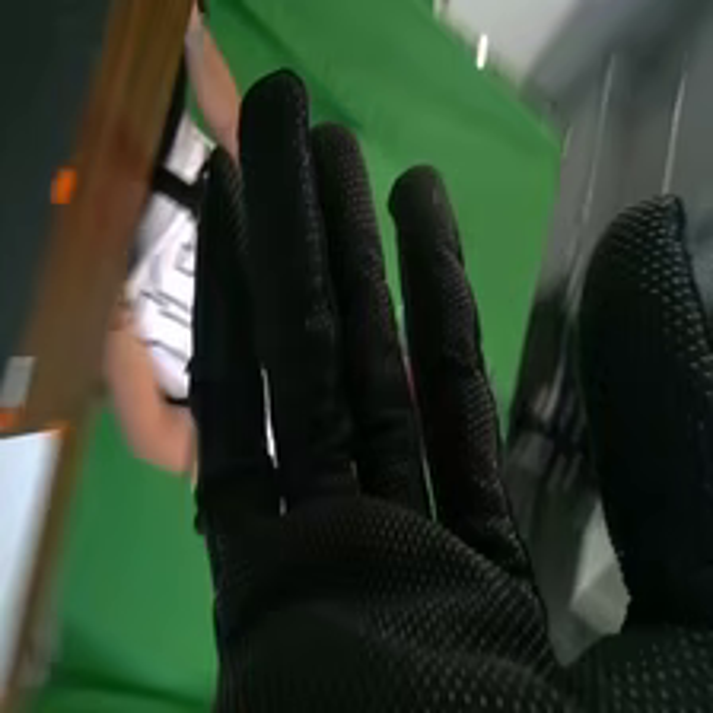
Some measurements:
Question: Calculate the distance from pixel (93, 383) to pixel (163, 666). Give it in m. Number only.
Answer: 0.970

Question: quick check: pixel (351, 49) or pixel (93, 383) closer to cam?
Answer: pixel (93, 383)

Question: depth from camera for pixel (609, 106)
Give it in m. Number only.
Answer: 2.052

Question: How far away from the viewer does pixel (74, 112) sit? Give it in m. Number only.
Answer: 0.274

Question: What distance is pixel (119, 233) from the camera at? Give it in m. Number only.
Answer: 0.366

Question: Please tell me the depth of pixel (11, 259) as seen from the camera. Give it in m. Number only.
Answer: 0.246

Question: Report the point-to-point distance between pixel (119, 233) and pixel (609, 106). Give it in m. Number only.
Answer: 2.493

